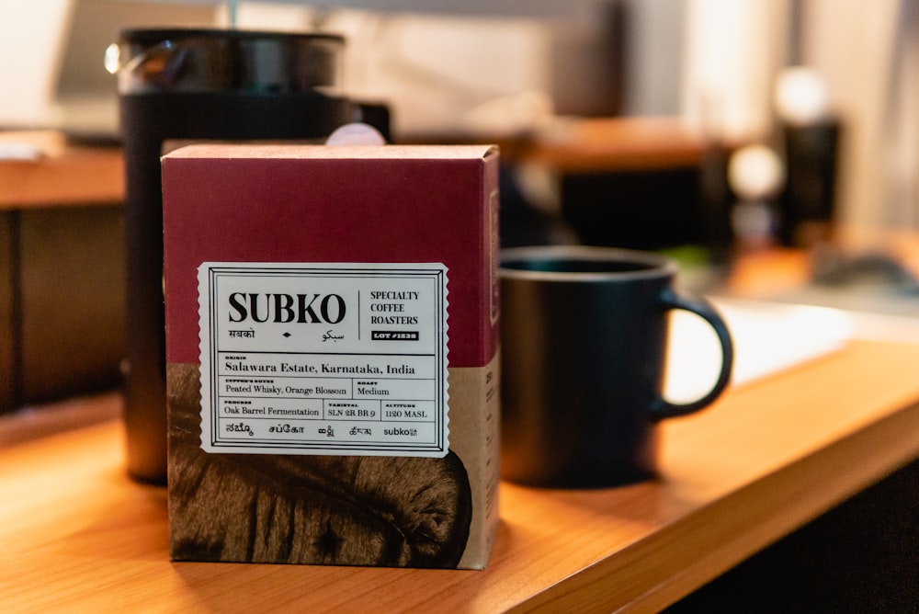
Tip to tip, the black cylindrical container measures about 194 millimeters.
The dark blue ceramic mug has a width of 106 millimeters.
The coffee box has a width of 126 millimeters.
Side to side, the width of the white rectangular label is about 94 millimeters.
